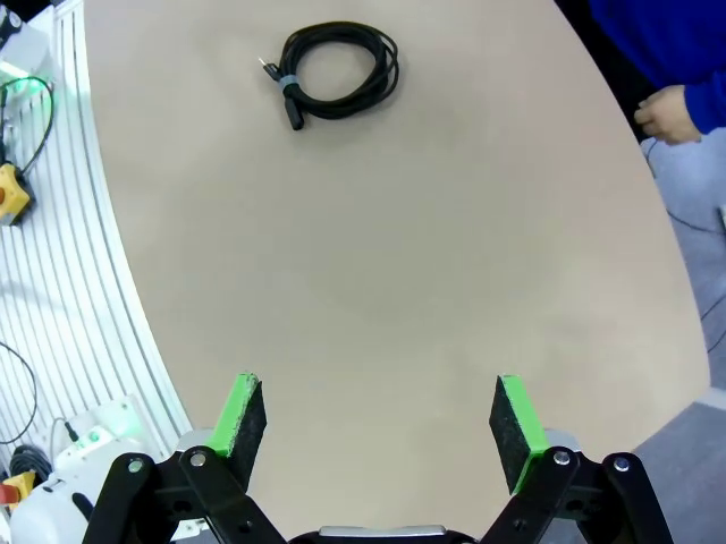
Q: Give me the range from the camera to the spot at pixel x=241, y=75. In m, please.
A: 0.401 m
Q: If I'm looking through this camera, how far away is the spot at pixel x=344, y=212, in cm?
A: 39.8 cm
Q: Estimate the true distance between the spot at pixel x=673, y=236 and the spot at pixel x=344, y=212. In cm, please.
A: 40.0 cm
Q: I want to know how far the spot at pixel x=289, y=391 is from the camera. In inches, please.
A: 15.4 in
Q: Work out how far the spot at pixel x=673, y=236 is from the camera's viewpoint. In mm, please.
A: 403 mm
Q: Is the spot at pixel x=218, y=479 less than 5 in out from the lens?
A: yes
